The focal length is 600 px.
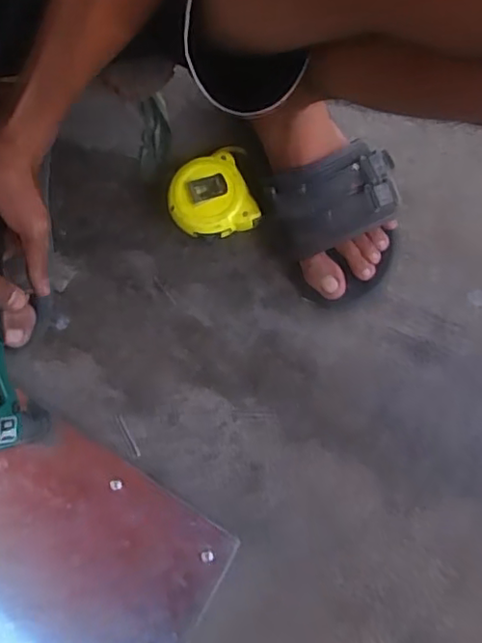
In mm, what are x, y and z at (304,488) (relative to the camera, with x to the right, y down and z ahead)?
(51, 130, 545)

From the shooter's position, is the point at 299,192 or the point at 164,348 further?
the point at 164,348

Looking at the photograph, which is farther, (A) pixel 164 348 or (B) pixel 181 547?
(A) pixel 164 348

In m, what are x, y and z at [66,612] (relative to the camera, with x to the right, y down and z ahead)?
(-0.128, 0.203, 0.492)

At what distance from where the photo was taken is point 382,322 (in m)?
0.564

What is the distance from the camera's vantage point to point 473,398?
0.548m

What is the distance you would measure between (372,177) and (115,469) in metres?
0.325

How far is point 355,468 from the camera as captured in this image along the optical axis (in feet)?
1.780

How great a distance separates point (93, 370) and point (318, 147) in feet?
0.926

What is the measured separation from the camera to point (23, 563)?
1.634ft

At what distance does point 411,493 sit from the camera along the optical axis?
21.13 inches

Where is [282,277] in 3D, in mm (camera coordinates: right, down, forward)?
(39, -45, 569)

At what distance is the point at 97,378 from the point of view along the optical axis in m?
0.560

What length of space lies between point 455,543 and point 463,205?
28.2cm

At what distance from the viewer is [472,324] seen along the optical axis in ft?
1.837

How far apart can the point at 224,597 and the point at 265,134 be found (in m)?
0.374

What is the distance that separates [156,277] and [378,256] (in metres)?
0.205

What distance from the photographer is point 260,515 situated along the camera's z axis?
541mm

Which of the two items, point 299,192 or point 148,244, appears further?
point 148,244

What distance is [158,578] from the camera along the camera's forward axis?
0.504 meters

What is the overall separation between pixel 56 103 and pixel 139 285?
21.7cm
